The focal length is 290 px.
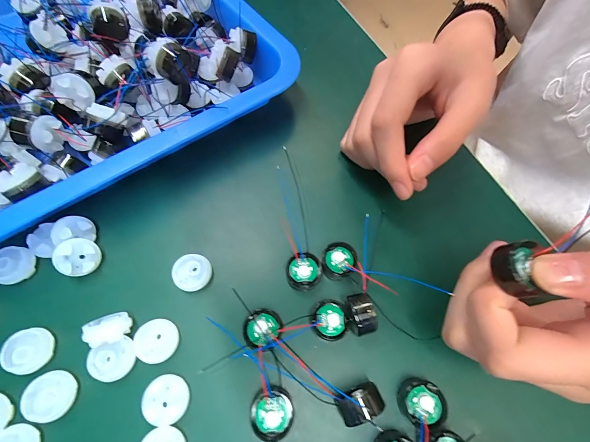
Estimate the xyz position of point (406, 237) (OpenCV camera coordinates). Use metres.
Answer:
(0.072, 0.010, 0.183)

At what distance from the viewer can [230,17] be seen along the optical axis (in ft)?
0.75

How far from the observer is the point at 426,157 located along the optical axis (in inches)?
6.18

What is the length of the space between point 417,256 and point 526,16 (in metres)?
0.25

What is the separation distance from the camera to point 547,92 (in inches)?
8.68

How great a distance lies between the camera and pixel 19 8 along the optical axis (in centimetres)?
23.6

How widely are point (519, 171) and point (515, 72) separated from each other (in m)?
0.09

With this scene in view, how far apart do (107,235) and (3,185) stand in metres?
0.06

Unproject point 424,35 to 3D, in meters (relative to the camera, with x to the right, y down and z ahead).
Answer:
(0.702, -1.002, 1.539)

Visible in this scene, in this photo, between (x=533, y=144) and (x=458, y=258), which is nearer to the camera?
(x=458, y=258)

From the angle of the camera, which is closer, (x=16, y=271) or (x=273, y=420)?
(x=273, y=420)

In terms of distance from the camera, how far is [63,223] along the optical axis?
15.9 cm

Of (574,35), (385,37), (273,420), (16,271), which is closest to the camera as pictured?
(273,420)

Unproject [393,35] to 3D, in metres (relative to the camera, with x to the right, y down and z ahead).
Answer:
(0.514, -0.973, 1.491)

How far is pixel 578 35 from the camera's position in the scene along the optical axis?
0.19 meters

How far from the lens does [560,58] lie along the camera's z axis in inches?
8.12

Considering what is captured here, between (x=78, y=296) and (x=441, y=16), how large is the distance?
2062mm

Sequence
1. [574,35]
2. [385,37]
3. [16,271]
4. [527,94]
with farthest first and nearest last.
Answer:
[385,37], [527,94], [574,35], [16,271]

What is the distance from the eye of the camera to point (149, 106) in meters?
0.20

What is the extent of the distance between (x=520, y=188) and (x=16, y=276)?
0.38 meters

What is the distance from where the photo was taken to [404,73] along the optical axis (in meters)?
0.15

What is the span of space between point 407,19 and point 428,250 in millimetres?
1838

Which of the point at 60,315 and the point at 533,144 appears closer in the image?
the point at 60,315
